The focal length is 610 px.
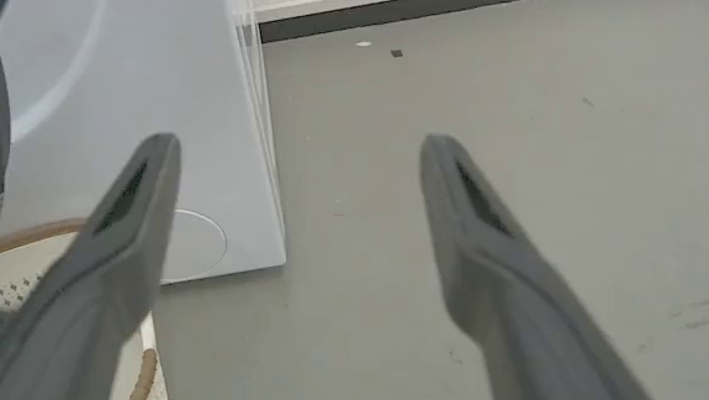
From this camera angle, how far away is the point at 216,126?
0.516 meters

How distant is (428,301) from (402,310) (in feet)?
0.098

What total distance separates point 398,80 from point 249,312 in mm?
451

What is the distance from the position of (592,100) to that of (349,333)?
0.496 m

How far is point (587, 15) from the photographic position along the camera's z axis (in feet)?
3.377

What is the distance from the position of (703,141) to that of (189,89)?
659mm

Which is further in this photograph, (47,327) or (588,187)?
(588,187)

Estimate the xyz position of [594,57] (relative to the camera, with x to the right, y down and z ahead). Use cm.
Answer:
(36.8, -22.0, 94.4)

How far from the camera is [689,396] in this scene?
58.4 cm

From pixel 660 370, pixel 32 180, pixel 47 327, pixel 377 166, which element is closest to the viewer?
pixel 47 327

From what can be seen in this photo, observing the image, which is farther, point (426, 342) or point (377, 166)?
point (377, 166)

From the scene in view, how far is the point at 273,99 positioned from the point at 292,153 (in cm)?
13.3

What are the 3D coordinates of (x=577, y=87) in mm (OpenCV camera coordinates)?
(324, -166, 900)

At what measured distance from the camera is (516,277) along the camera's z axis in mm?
85

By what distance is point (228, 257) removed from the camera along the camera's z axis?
0.641 metres

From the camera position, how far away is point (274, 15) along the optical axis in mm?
1002

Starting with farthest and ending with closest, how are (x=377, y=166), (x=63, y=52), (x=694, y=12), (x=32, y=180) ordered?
(x=694, y=12)
(x=377, y=166)
(x=32, y=180)
(x=63, y=52)

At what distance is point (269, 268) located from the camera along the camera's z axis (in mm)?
701

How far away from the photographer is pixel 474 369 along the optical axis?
0.611m

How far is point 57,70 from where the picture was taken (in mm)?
463

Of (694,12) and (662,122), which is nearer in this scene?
(662,122)

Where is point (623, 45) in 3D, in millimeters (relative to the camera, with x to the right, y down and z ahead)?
(419, -243, 961)

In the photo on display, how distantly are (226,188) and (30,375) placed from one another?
1.682 ft
